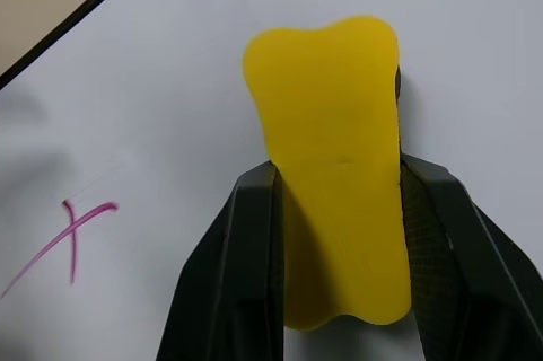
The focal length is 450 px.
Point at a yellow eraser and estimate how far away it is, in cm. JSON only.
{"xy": [321, 85], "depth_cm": 9.7}
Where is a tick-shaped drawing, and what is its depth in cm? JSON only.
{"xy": [70, 230], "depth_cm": 13.5}
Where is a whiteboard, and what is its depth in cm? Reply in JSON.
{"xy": [88, 149], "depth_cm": 14.1}
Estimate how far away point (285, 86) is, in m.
0.099
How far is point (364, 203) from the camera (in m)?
0.090
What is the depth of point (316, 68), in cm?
9.8
